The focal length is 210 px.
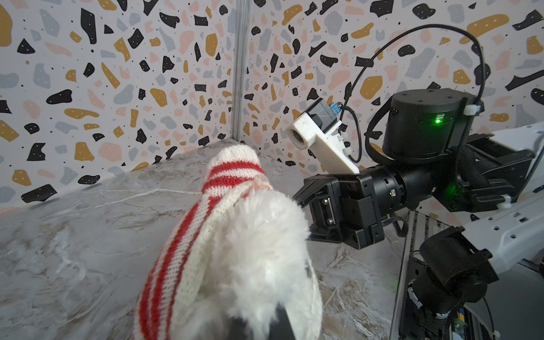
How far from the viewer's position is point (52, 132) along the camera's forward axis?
449 mm

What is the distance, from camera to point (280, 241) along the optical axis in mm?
83

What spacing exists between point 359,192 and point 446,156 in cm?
10.8

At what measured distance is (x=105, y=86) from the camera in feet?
1.664

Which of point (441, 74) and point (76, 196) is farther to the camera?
point (441, 74)

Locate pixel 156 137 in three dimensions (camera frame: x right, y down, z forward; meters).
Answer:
(-0.380, -0.098, 0.662)

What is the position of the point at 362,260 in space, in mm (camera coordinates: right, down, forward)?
(205, 195, 478)

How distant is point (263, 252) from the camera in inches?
3.05

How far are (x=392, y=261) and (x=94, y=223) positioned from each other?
0.682 m

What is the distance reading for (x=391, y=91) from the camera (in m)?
0.649

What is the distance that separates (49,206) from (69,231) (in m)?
0.108

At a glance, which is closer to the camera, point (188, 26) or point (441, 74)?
point (441, 74)

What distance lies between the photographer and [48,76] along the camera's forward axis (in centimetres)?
41.9

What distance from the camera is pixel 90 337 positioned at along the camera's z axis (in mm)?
267

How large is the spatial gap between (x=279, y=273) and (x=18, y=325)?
44.4cm

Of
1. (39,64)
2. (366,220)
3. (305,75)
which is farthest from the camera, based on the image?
(305,75)

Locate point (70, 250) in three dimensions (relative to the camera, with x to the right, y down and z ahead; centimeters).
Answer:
(-38.7, 14.4, 36.4)

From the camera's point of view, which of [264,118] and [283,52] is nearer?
[283,52]

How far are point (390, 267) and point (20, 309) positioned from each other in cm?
67.7

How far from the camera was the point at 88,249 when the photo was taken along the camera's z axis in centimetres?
37.3

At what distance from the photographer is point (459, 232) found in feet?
1.166

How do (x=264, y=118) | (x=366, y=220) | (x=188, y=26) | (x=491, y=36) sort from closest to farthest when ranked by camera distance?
(x=366, y=220) < (x=491, y=36) < (x=188, y=26) < (x=264, y=118)

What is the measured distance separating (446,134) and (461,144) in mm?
28
